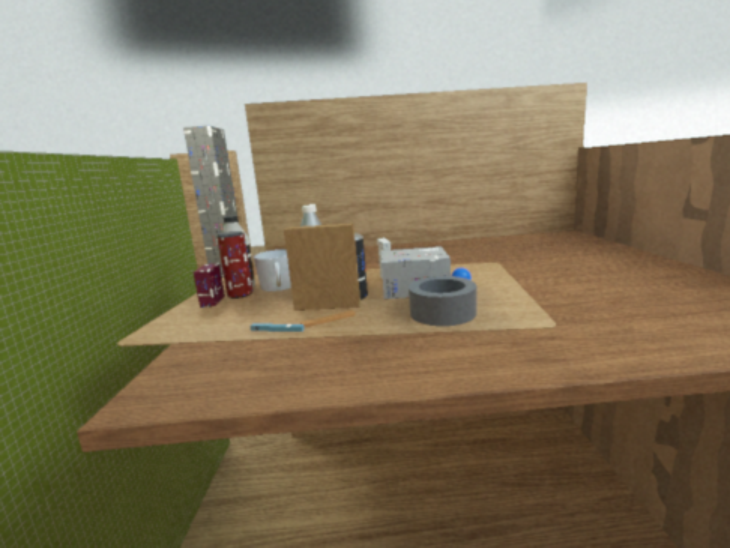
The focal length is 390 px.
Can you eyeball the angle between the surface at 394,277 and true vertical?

0 deg.

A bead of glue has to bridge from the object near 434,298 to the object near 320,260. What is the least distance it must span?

10 cm.

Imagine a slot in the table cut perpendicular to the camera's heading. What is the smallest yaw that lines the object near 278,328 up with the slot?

13 deg.

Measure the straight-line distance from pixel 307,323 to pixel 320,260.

12 cm.

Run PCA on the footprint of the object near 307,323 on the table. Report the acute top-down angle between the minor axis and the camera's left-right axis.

68 deg.

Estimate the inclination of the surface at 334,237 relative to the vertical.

0 deg.

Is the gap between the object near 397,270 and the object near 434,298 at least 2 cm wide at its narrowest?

Yes.

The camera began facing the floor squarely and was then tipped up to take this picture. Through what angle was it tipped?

75 deg.

